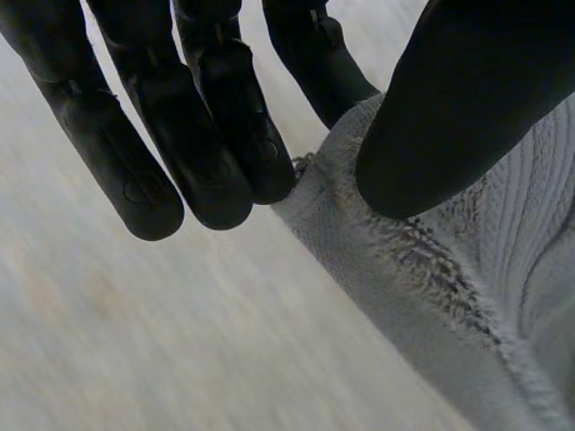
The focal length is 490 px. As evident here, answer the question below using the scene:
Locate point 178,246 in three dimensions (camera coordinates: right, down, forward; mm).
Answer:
(-120, 35, 537)

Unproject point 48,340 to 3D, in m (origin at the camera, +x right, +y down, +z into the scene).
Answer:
(-0.247, 0.129, 0.495)

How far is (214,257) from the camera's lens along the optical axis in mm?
541

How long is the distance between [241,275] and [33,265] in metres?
0.220

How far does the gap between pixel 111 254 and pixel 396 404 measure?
0.357 metres

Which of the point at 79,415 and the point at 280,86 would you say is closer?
the point at 79,415

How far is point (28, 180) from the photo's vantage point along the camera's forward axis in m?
0.521

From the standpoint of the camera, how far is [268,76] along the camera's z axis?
0.606 m

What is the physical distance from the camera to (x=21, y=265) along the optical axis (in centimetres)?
50.4

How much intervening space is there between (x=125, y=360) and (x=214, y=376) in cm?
9.5

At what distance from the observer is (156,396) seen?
0.503 meters

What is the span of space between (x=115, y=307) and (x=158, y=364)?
7.5 centimetres

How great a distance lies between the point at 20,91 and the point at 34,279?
20.8 cm

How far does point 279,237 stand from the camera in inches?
22.02

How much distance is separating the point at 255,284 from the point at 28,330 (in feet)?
0.790

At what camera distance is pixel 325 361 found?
1.778 feet

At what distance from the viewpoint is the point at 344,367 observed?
545 mm

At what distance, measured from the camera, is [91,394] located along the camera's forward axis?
0.492 m

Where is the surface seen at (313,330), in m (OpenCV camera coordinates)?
(0.029, 0.129, 0.546)
